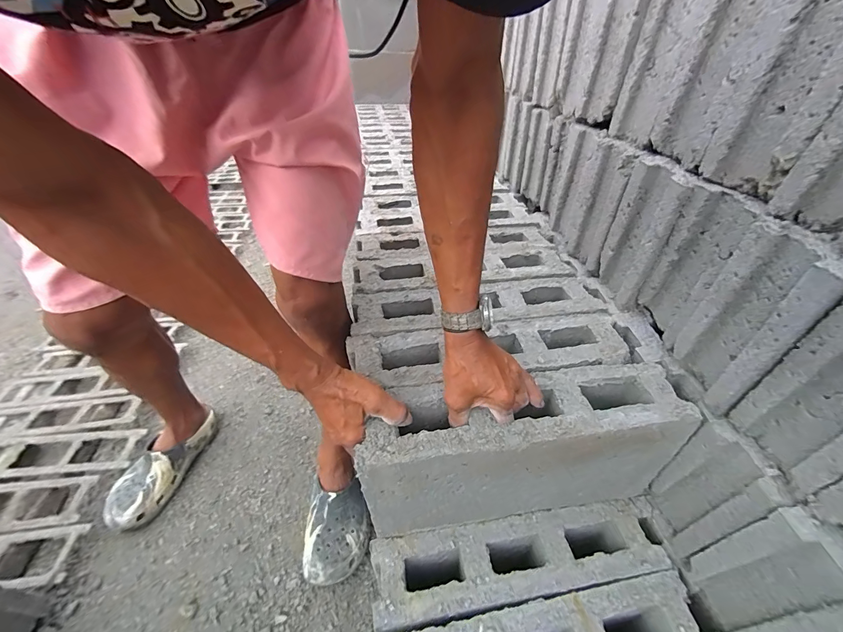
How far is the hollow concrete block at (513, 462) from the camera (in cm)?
48.7
